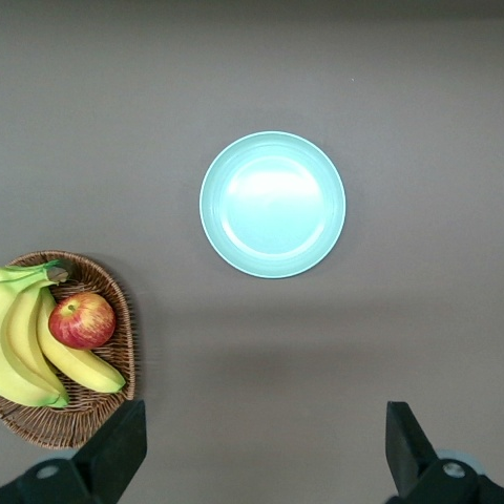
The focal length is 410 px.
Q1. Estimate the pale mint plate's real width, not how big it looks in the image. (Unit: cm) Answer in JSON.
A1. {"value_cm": 19.9}

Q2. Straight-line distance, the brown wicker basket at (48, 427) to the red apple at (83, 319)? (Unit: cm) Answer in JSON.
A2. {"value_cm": 19.7}

